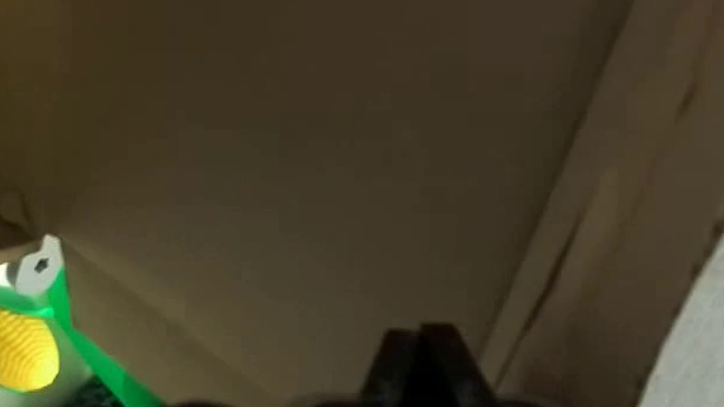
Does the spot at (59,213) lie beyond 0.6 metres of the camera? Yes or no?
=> no
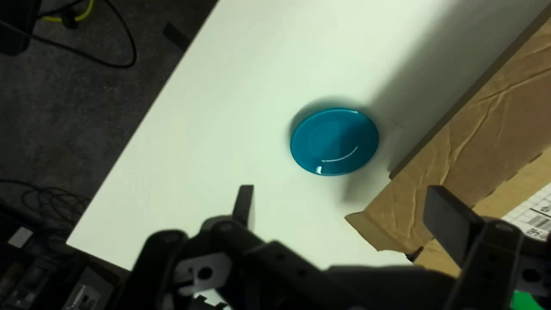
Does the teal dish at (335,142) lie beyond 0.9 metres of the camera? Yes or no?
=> no
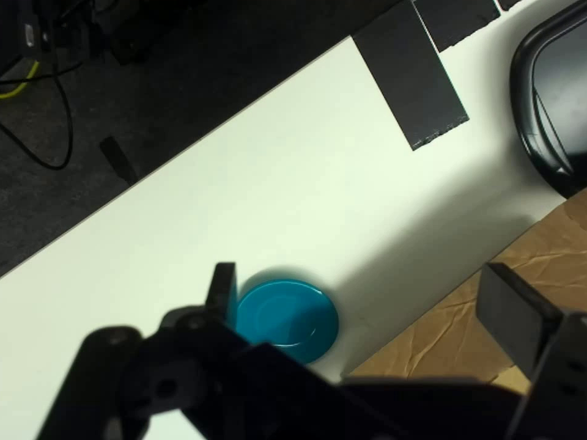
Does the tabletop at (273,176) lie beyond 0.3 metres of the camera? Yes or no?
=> yes
